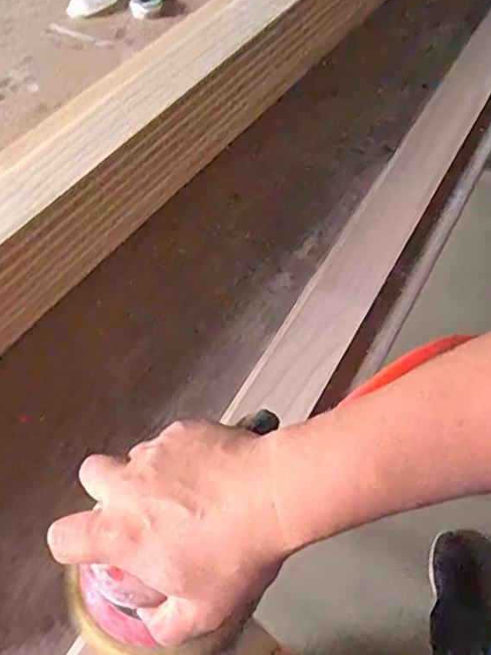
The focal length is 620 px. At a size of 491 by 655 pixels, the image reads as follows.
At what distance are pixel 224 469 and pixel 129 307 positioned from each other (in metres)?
0.245

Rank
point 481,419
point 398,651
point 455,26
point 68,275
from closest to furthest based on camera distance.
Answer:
point 481,419
point 455,26
point 68,275
point 398,651

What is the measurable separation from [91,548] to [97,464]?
0.168 ft

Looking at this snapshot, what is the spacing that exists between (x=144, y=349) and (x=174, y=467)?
21.0 centimetres

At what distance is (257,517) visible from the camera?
0.311 m

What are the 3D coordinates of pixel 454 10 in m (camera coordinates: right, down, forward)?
(0.152, -0.230, 0.438)

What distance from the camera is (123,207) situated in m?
0.543

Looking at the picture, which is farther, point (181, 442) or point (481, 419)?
point (181, 442)

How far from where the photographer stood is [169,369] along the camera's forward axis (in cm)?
53.7

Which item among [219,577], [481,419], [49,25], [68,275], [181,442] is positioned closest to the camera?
[481,419]

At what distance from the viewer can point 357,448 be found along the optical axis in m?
0.304

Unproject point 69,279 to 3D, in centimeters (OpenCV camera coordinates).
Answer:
(-15.1, -4.1, 53.5)

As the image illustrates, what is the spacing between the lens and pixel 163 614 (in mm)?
345

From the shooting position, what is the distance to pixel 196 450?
345 mm

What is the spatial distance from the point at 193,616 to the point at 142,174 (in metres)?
0.356

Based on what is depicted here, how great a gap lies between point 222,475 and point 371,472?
0.255ft

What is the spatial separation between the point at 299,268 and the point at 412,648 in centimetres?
93.7

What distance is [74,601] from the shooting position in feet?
1.337

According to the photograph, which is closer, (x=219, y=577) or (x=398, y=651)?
(x=219, y=577)

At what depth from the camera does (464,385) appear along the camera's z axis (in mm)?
299

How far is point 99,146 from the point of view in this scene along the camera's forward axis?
1.951ft

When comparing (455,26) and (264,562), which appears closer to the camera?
(264,562)

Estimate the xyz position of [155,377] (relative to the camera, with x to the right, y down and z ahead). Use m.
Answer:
(-0.076, 0.042, 0.533)
